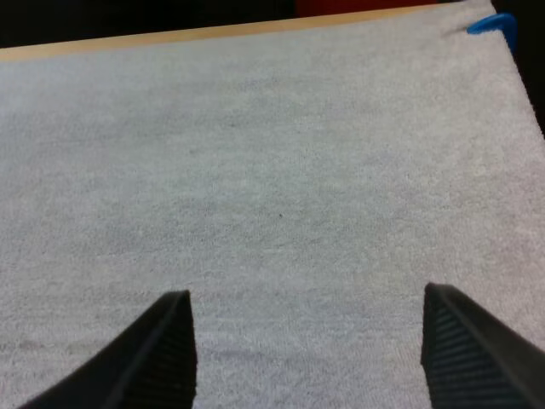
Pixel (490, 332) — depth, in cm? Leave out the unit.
9.4
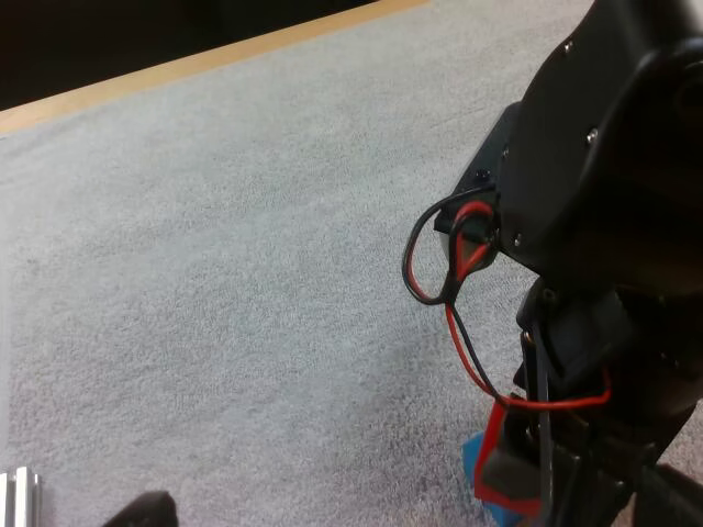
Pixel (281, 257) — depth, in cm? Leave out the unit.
47.0
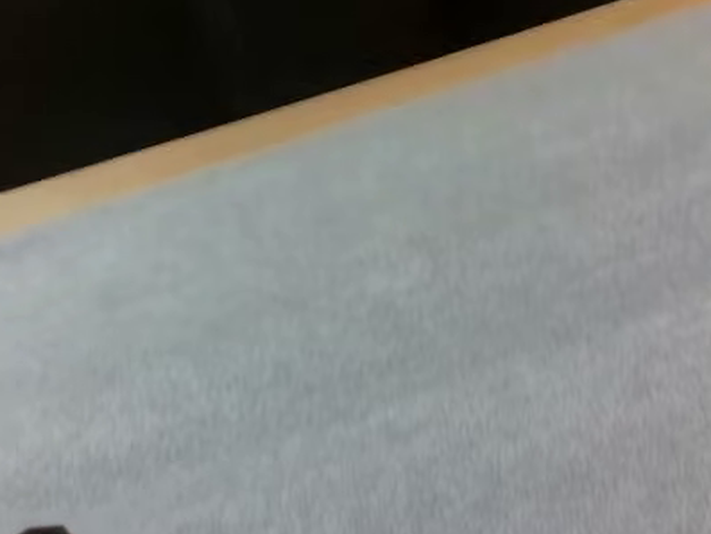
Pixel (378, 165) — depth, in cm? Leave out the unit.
66.1
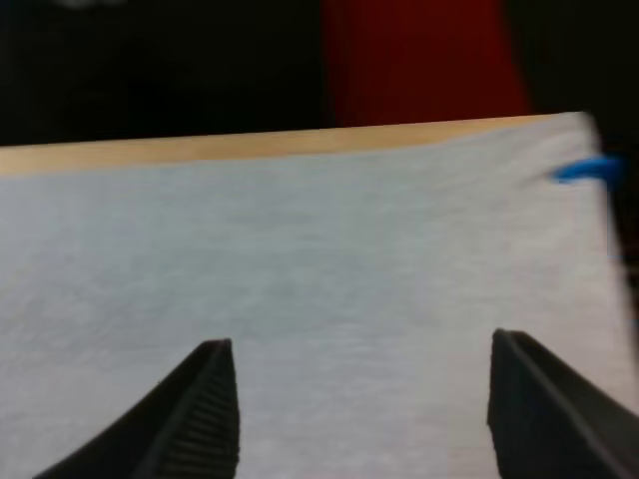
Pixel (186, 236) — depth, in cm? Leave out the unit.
53.8
